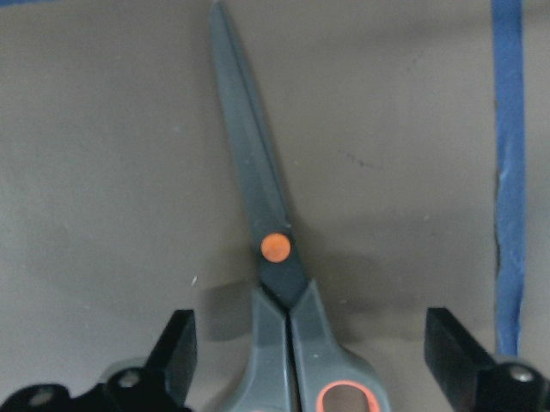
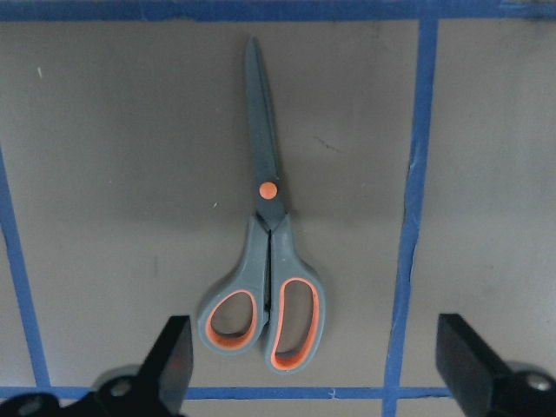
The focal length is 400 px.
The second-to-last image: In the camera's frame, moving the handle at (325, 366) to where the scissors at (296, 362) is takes 1.0 cm left, 0.1 cm up and 0.1 cm forward.
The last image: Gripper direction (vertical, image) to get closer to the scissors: up.
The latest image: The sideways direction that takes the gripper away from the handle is right.
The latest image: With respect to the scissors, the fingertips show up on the right side of the frame.
